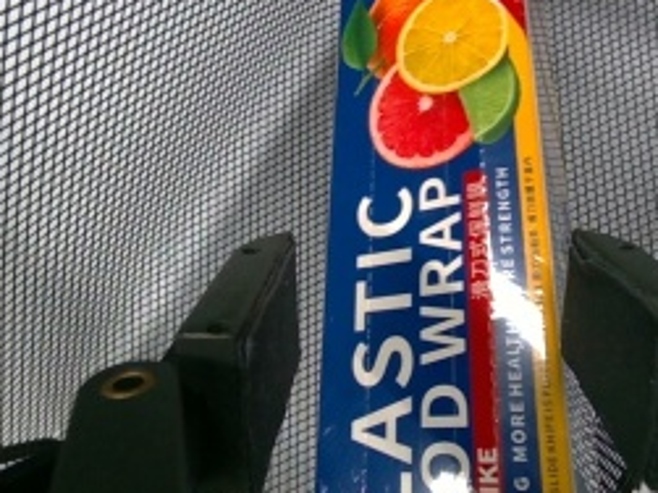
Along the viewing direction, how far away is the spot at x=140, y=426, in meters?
0.063
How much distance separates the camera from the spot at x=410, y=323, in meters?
0.099
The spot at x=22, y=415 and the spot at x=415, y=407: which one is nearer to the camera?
spot at x=415, y=407
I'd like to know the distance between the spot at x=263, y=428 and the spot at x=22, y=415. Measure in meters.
0.213
